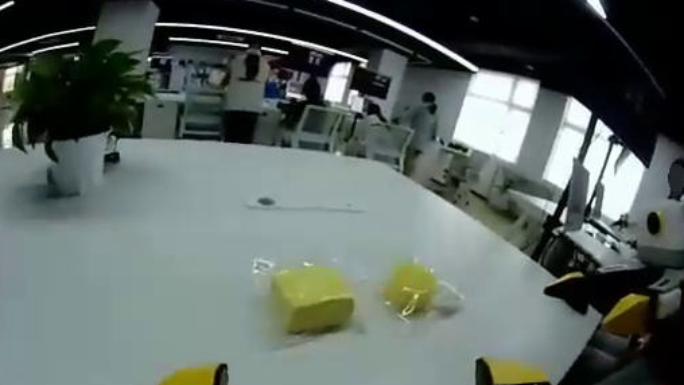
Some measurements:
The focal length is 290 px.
Set the gripper width for the square block located at 313,298: how wide is it? Answer in a sentence.
The real width of the square block located at 313,298 is roughly 9.3cm.

From the camera's point of view, is the rounder block located at 409,287 or the thin strip farther away? Answer in a sentence.
Of the thin strip and the rounder block located at 409,287, the one sitting further away is the thin strip.

